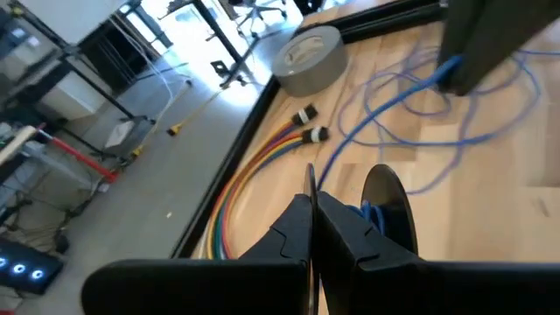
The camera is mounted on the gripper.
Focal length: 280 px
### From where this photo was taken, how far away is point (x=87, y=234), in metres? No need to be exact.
2.3 m.

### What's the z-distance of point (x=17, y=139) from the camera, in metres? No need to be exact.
2.4 m.

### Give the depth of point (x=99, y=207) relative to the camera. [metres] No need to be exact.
2.5 m.

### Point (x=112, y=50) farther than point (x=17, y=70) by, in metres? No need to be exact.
1.3 m.

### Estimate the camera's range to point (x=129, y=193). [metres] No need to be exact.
2.4 m.

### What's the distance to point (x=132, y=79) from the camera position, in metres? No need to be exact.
4.2 m.

